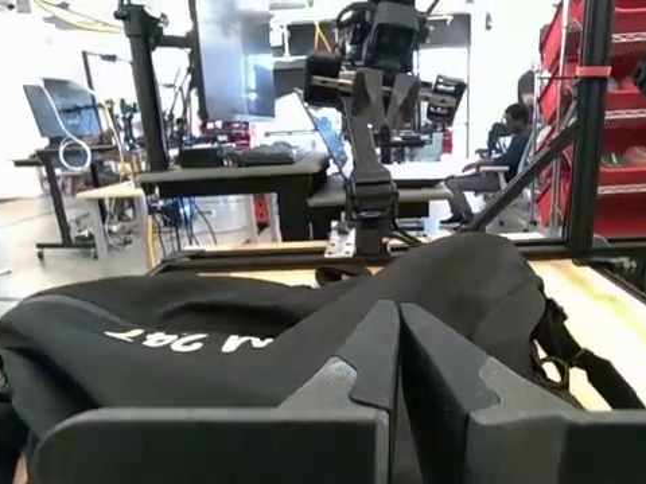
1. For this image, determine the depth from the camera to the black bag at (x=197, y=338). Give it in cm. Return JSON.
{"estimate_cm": 36}
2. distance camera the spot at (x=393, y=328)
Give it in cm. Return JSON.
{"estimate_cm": 9}
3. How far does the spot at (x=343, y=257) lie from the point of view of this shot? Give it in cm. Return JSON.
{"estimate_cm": 76}
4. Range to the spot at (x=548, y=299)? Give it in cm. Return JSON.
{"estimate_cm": 35}
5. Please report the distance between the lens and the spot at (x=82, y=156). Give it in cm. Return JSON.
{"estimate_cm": 388}
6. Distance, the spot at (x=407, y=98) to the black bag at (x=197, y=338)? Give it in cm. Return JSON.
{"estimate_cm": 34}
